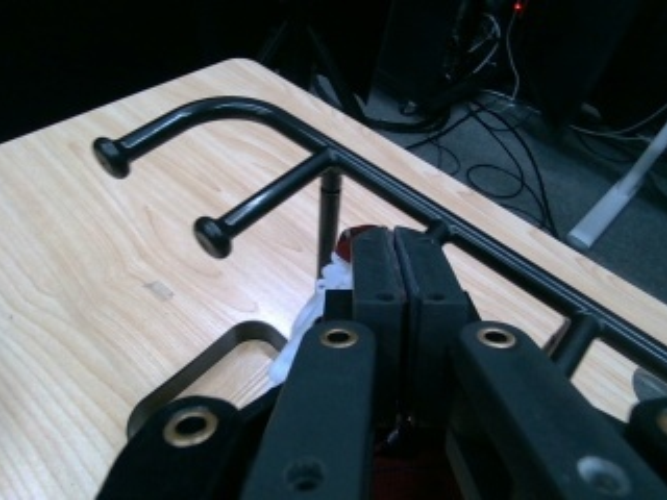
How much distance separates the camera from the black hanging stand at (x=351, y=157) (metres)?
The black hanging stand at (x=351, y=157) sits 0.145 m from the camera.
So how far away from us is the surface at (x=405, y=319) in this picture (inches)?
The surface at (x=405, y=319) sits 3.3 in from the camera.
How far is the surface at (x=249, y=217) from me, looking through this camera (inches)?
The surface at (x=249, y=217) appears at a camera distance of 5.0 in.
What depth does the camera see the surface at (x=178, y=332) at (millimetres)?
In camera coordinates, the surface at (x=178, y=332) has a depth of 312 mm.
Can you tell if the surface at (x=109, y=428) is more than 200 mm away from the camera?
yes
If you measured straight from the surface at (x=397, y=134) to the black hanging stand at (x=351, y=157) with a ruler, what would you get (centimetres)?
The actual distance between the surface at (x=397, y=134) and the black hanging stand at (x=351, y=157) is close to 155.9 cm.
